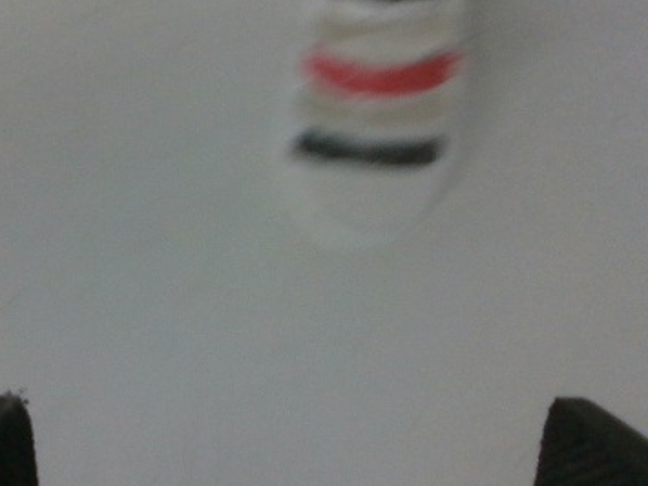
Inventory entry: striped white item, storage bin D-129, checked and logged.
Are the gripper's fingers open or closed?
The fingers are open, with a wide gap between them.
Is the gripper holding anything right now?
No, nothing can be seen between the two dark fingertips.
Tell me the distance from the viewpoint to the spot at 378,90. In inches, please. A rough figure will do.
9 in
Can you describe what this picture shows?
A blurry white object with red, black and beige stripes lies on a plain pale grey surface, with two dark gripper tips at the bottom corners.
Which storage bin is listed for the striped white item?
Bin D-129
